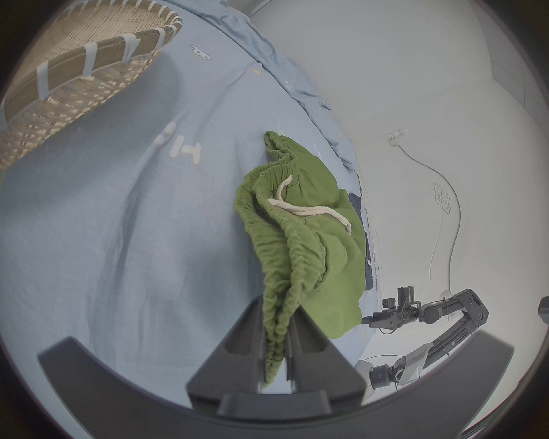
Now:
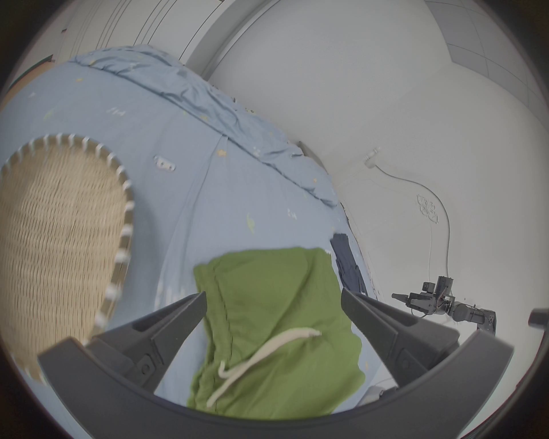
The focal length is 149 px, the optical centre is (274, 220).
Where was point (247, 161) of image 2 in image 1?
[278, 88]
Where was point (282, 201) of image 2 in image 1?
[308, 135]
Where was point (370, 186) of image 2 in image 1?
[389, 163]
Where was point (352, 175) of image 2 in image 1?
[373, 149]
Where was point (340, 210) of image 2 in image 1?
[356, 178]
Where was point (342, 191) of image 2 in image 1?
[359, 162]
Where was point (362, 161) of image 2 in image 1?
[385, 139]
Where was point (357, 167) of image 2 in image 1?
[379, 143]
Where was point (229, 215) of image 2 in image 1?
[260, 113]
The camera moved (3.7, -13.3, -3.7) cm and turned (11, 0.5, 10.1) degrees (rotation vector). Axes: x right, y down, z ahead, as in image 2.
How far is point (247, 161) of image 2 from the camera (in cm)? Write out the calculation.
Same point in image 1: (278, 88)
Lens distortion: too large to triangulate
Depth by eye ≈ 49.2 cm
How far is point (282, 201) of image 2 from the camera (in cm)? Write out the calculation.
Same point in image 1: (308, 135)
Lens distortion: too large to triangulate
Depth by eye ≈ 51.4 cm
